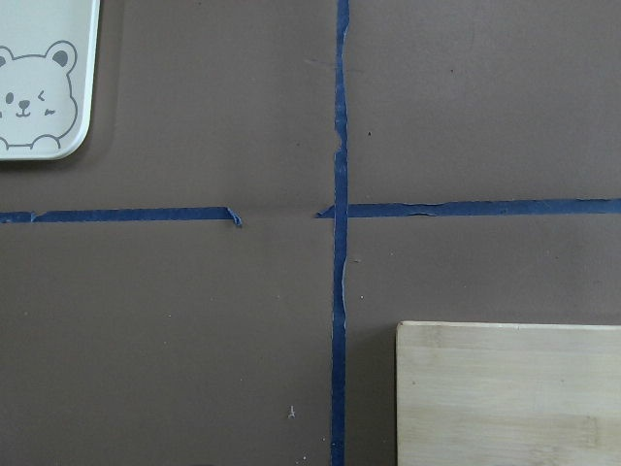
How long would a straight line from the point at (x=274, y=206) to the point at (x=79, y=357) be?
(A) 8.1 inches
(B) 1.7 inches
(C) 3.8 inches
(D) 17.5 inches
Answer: (A)
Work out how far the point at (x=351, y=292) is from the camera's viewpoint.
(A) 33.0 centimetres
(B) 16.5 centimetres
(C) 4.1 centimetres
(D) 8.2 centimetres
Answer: (A)
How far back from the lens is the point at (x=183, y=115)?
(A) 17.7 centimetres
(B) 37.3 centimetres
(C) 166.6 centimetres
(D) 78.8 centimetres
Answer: (B)
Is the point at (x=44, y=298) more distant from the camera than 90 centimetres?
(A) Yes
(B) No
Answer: (B)
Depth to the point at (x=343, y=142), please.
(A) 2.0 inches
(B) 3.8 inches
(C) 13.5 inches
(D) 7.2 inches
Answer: (C)
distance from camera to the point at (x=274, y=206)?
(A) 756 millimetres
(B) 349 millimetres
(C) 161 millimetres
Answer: (B)
